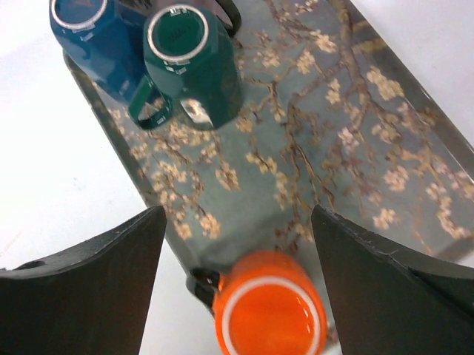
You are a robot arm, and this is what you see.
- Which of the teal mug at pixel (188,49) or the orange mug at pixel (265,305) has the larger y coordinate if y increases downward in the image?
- the orange mug
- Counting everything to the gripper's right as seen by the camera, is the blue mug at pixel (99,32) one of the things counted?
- no
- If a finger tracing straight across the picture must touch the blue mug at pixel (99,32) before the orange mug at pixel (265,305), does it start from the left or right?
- left
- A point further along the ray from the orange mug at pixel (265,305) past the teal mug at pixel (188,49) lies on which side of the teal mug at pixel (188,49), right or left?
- left
